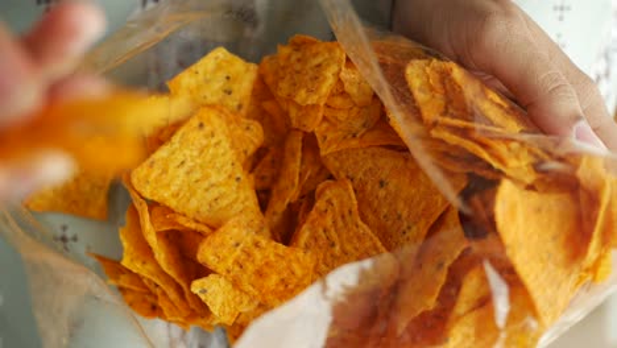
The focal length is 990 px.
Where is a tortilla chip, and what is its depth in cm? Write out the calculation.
Location: (542, 244)
Endpoints: (512, 182), (562, 313)
Apparent size = sqrt((562 - 512)**2 + (313 - 182)**2) = 140 px
Real size ~ 5.0 cm
Depth = focal length * real size / apparent size = 990 * 5.0 / 140 = 35.4 cm
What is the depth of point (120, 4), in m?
0.486
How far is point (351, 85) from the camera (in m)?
0.442
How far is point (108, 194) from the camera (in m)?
0.498
